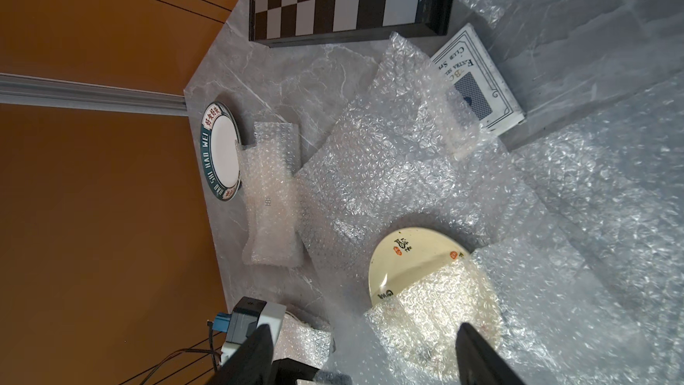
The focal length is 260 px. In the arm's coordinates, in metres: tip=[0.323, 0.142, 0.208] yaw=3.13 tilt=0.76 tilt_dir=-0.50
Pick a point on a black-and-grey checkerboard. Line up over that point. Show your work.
Black-and-grey checkerboard: at (314, 2)
Going straight down, the gripper lands at: (501, 227)
Error right in the picture ≈ -0.214 m
Error up in the picture ≈ 0.232 m
Picture right, in the arm's axes = (cos(yaw), sin(yaw)) = (cos(3.13), sin(3.13)) = (-1.000, 0.012)
Picture up, in the arm's axes = (-sin(yaw), cos(yaw)) = (-0.012, -1.000)
Move = error right × picture right + error up × picture up = -0.214 × (-1.000, 0.012) + 0.232 × (-0.012, -1.000) = (0.211, -0.235) m
New position = tip + move = (0.323, 0.142) + (0.211, -0.235) = (0.534, -0.093) m
Distance to move = √(0.211² + (-0.235)²) = 0.316 m
Already lined up (within 0.02 m)? 0.316 ≥ 0.02, so no
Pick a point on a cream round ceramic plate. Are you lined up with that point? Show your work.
Cream round ceramic plate: at (414, 250)
Going straight down, the gripper lands at: (501, 227)
Error right in the picture ≈ -0.089 m
Error up in the picture ≈ -0.041 m
Picture right, in the arm's axes = (cos(yaw), sin(yaw)) = (cos(3.13), sin(3.13)) = (-1.000, 0.012)
Picture up, in the arm's axes = (-sin(yaw), cos(yaw)) = (-0.012, -1.000)
Move = error right × picture right + error up × picture up = -0.089 × (-1.000, 0.012) + (-0.041) × (-0.012, -1.000) = (0.089, 0.040) m
New position = tip + move = (0.323, 0.142) + (0.089, 0.040) = (0.412, 0.182) m
Distance to move = √(0.089² + 0.040²) = 0.098 m
Lined up (within 0.02 m)? 0.098 ≥ 0.02, so no
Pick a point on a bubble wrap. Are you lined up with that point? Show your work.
Bubble wrap: at (269, 160)
Going straight down, the gripper lands at: (501, 227)
Error right in the picture ≈ -0.324 m
Error up in the picture ≈ 0.052 m
Picture right, in the arm's axes = (cos(yaw), sin(yaw)) = (cos(3.13), sin(3.13)) = (-1.000, 0.012)
Picture up, in the arm's axes = (-sin(yaw), cos(yaw)) = (-0.012, -1.000)
Move = error right × picture right + error up × picture up = -0.324 × (-1.000, 0.012) + 0.052 × (-0.012, -1.000) = (0.323, -0.056) m
New position = tip + move = (0.323, 0.142) + (0.323, -0.056) = (0.646, 0.086) m
Distance to move = √(0.323² + (-0.056)²) = 0.328 m
Lined up (within 0.02 m)? 0.328 ≥ 0.02, so no
